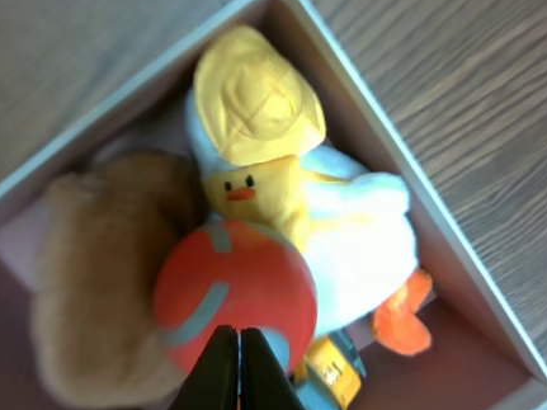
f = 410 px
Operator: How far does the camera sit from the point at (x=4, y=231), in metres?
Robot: 0.214 m.
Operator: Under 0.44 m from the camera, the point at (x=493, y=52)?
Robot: Yes.
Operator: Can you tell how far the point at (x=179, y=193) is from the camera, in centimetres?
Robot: 17.3 cm.
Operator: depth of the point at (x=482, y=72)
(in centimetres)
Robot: 23.4 cm.
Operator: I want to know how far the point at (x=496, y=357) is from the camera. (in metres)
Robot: 0.193 m.
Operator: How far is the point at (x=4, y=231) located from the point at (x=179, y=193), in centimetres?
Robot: 11.7 cm.
